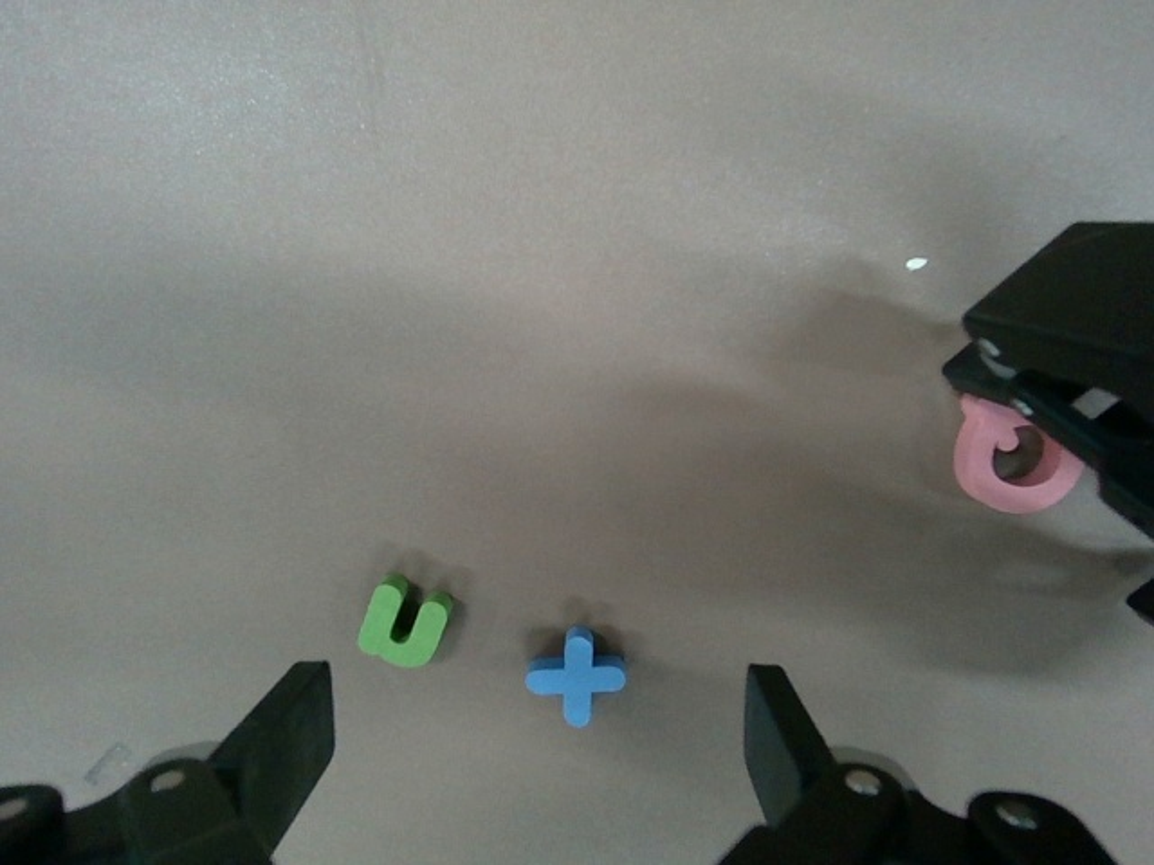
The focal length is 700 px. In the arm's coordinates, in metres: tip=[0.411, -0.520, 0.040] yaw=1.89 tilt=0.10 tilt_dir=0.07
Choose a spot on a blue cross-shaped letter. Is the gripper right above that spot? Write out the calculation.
Blue cross-shaped letter: pixel (577, 674)
Spot straight below the gripper: (552, 613)
Error right in the picture ≈ 0.007 m
Error up in the picture ≈ -0.016 m
Picture right, in the arm's axes = (cos(yaw), sin(yaw)) = (cos(1.89), sin(1.89)) = (-0.314, 0.949)
Picture up, in the arm's axes = (-sin(yaw), cos(yaw)) = (-0.949, -0.314)
Move = error right * picture right + error up * picture up = 0.007 * (-0.314, 0.949) + (-0.016) * (-0.949, -0.314) = (0.013, 0.012) m
Goal = tip + move = (0.411, -0.520) + (0.013, 0.012) = (0.424, -0.508) m
Distance to move = sqrt(0.013^2 + 0.012^2) = 0.018 m
Lined up (within 0.02 m)? 0.018 < 0.02, so yes
